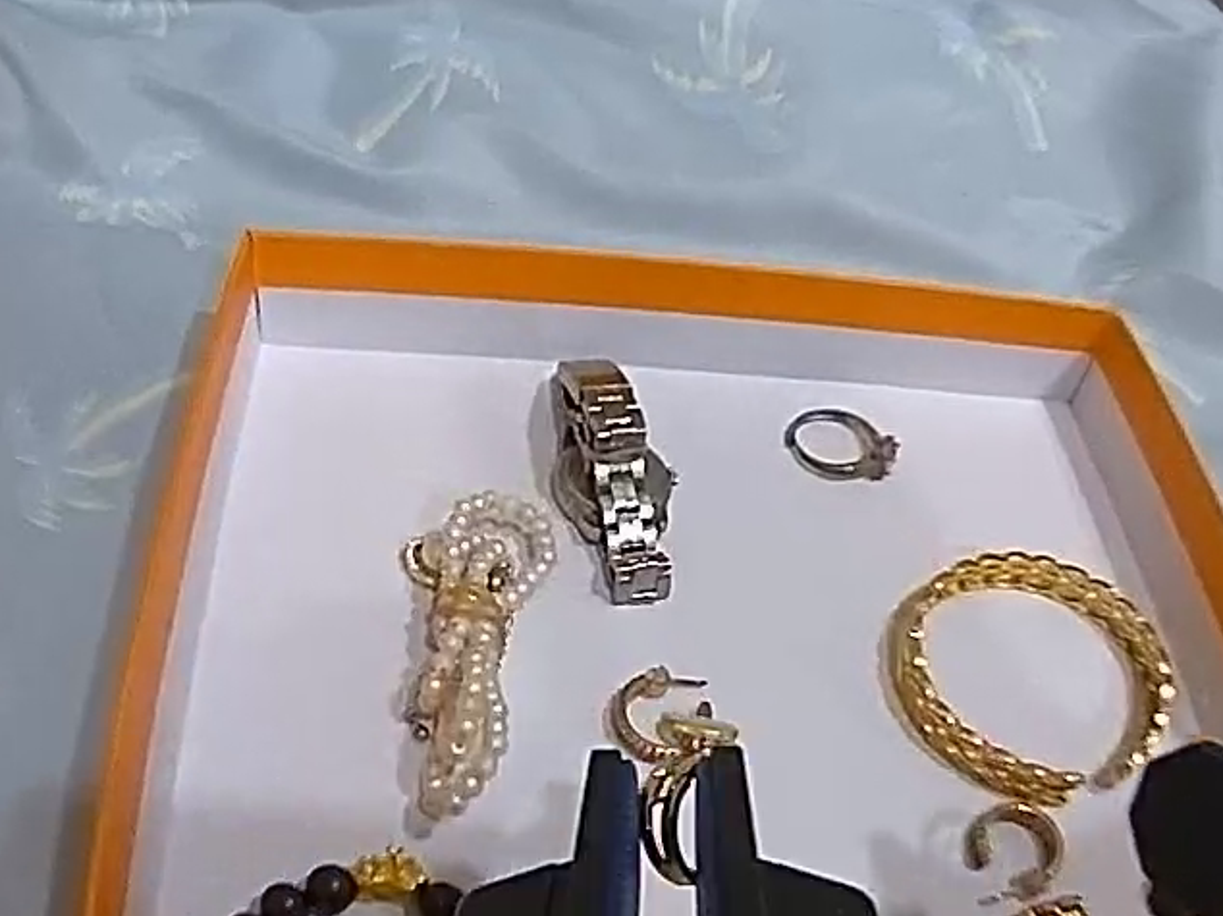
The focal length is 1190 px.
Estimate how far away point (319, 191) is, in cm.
29.3
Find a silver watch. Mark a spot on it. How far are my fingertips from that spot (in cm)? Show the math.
Where the fingertips would meet: at (661, 784), depth ≈ 13.1 cm
Silver watch: at (616, 488), depth ≈ 23.4 cm
Ahead = object depth − fingertip depth = 23.4 − 13.1 = 10.3 cm
Right of the fingertips ≈ -0.9 cm
Down from the fingertips ≈ -3.2 cm
Straight-line distance = √(ahead² + right² + down²) = √(10.3² + (-0.9)² + (-3.2)²) = 10.8 cm
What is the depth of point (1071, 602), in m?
0.24
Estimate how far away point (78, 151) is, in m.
0.28
